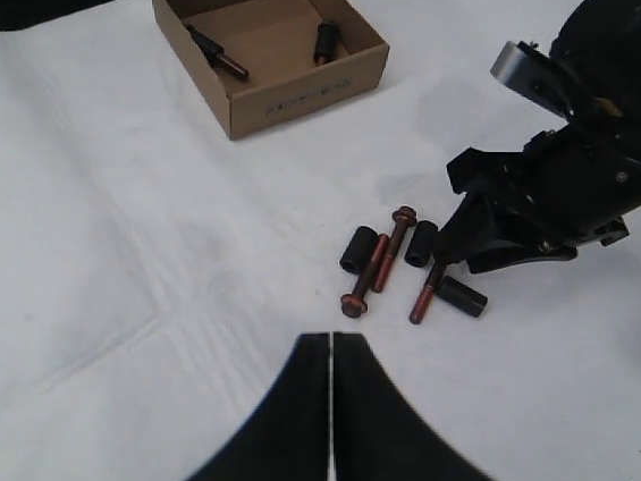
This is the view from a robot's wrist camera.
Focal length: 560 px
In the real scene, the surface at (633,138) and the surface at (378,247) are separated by 19.7 centimetres, point to point.
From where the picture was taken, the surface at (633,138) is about 26.7 centimetres away.
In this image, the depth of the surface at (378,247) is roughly 42.4 centimetres.
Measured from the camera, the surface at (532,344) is 41.7 centimetres away.
